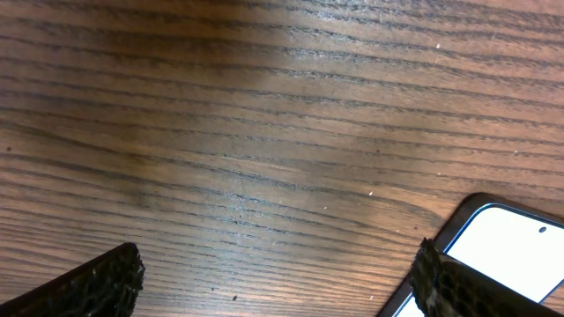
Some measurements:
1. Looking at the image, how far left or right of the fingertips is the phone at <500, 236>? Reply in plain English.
Laterally, the phone at <500, 236> lies away from the gripper tips by 9.7 centimeters to the right.
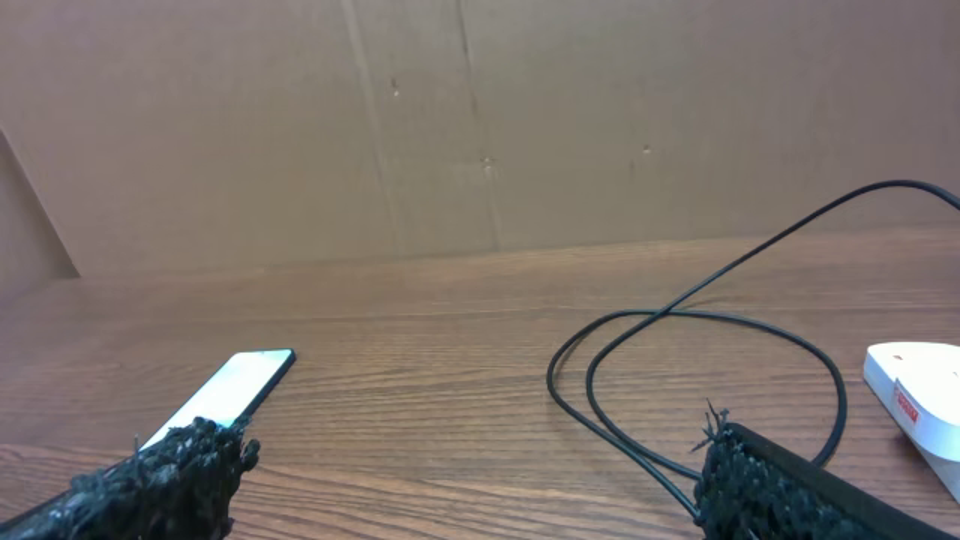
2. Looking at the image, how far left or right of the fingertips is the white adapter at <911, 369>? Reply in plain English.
Laterally, the white adapter at <911, 369> lies away from the gripper tips by 26.3 centimeters to the right.
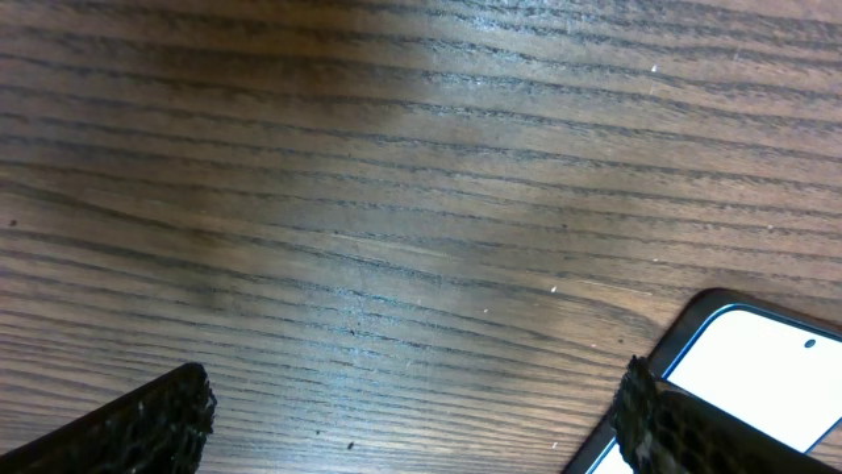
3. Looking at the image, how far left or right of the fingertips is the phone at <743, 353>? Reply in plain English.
Laterally, the phone at <743, 353> lies away from the gripper tips by 9.6 centimeters to the right.
